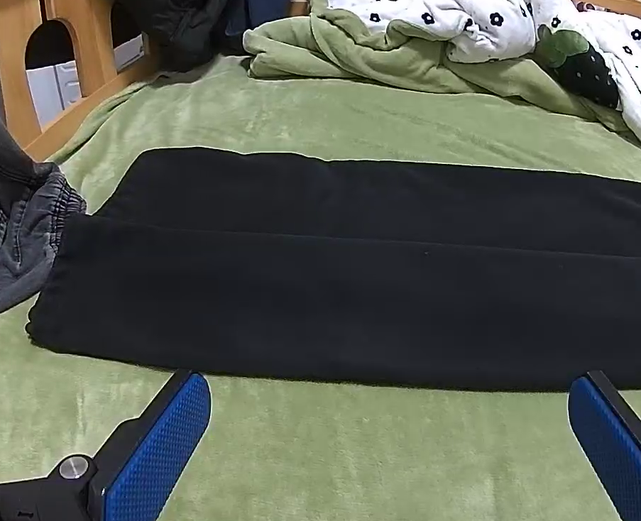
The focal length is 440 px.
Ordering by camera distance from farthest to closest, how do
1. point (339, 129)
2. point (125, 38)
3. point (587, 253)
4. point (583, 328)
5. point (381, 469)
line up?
point (125, 38) > point (339, 129) > point (587, 253) > point (583, 328) > point (381, 469)

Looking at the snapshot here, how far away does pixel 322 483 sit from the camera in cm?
26.8

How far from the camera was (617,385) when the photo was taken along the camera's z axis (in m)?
0.30

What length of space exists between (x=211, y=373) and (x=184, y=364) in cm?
2.4

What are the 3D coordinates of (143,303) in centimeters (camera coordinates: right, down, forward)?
(-16.4, 4.0, 37.9)

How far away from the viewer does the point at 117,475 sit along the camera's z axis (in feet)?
0.24

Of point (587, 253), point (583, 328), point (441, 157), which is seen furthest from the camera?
point (441, 157)

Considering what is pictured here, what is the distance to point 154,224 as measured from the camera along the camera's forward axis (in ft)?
1.54

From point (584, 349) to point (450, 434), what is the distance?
14.3cm

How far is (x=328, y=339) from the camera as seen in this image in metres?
0.35

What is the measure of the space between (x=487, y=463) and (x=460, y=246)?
0.21 m

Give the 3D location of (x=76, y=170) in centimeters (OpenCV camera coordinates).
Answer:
(-37.5, -13.0, 57.7)

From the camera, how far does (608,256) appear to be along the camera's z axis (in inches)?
15.19

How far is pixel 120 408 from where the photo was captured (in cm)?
31.1

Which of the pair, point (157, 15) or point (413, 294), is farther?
point (157, 15)

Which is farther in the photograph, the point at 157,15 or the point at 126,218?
the point at 157,15

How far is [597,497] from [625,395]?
105mm

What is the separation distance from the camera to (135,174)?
546 millimetres

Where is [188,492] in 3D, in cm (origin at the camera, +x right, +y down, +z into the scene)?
(-9.6, 15.8, 26.1)

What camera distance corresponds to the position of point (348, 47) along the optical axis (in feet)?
2.54

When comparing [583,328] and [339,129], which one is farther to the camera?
[339,129]

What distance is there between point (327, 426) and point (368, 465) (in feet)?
0.14

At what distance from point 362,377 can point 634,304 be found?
273mm
